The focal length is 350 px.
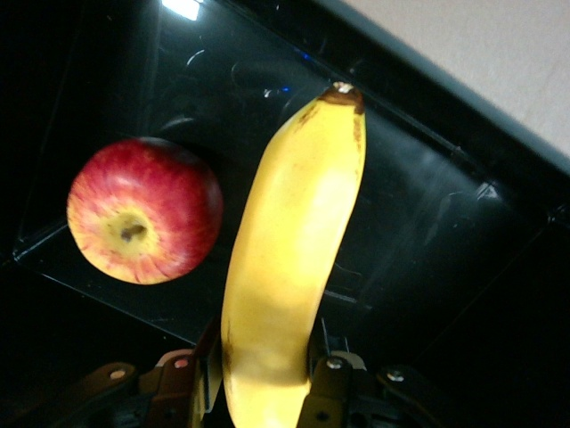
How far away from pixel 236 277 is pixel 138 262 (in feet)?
0.20

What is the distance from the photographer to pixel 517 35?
18.0 cm

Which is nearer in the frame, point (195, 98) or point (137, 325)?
point (195, 98)

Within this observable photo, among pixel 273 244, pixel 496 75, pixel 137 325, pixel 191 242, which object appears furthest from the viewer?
pixel 137 325

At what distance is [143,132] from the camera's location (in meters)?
0.20

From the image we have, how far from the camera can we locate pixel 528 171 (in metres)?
0.21

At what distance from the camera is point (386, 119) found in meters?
0.20

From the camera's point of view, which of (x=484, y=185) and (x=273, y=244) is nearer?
(x=273, y=244)

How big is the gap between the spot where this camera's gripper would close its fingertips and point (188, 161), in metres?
0.10

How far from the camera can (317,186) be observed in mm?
115

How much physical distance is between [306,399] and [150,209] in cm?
10.4

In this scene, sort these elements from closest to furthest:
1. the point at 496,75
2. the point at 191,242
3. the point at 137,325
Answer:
the point at 191,242 < the point at 496,75 < the point at 137,325

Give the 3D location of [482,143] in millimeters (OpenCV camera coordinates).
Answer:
(114, -44, 200)

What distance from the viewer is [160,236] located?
6.22 inches

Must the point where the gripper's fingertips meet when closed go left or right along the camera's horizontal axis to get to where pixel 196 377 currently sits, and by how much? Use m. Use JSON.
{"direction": "left", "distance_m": 0.019}

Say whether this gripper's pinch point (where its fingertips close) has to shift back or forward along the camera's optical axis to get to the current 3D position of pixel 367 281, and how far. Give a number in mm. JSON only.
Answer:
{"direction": "forward", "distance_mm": 74}

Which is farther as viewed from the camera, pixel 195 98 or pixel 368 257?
pixel 368 257

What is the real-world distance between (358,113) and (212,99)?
10.8 cm

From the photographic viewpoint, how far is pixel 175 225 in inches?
6.15

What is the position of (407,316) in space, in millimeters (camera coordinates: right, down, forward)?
(87, 71, 249)

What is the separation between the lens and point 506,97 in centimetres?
19.1

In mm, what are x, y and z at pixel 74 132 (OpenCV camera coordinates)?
(-127, -51, 204)

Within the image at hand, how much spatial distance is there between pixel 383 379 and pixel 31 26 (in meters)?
0.21

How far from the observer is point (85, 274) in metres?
0.24

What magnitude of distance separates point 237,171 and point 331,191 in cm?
10.7

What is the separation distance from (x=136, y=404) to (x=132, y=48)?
6.86 inches

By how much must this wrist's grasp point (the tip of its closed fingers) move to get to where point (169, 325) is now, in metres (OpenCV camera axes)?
(-0.079, 0.019, 0.097)
